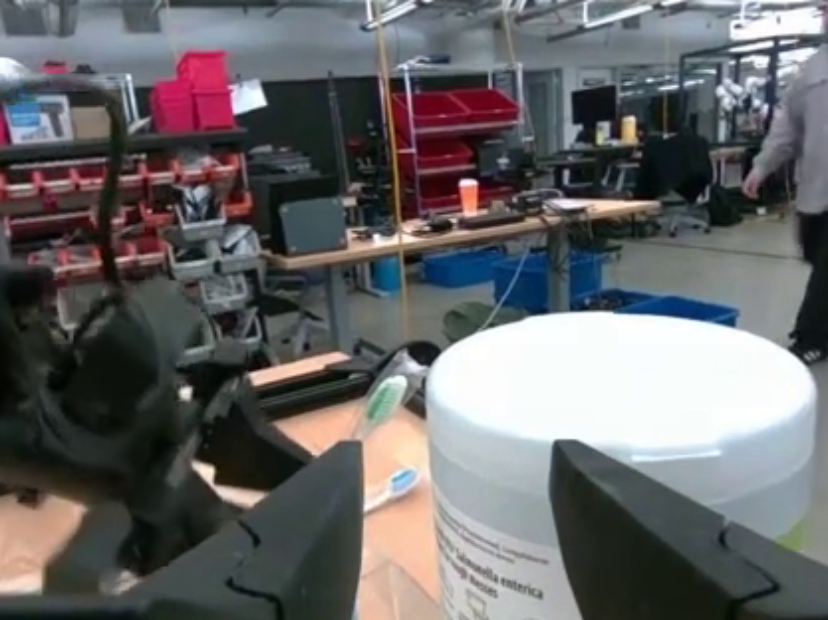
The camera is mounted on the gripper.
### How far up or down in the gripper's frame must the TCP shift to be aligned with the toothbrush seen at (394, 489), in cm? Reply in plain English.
For the arm to point straight at the toothbrush seen at (394, 489), its up/down shift in gripper coordinates is 24.3 cm down.

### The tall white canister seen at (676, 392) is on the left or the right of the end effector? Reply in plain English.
The tall white canister seen at (676, 392) is positioned to the gripper's right.

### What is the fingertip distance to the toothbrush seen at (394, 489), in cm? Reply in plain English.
Measured at the fingertips, my distance to the toothbrush seen at (394, 489) is 44.6 cm.

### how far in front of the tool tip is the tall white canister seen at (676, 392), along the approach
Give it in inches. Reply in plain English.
The approach depth from the fingertips to the tall white canister seen at (676, 392) is about 2.2 in.

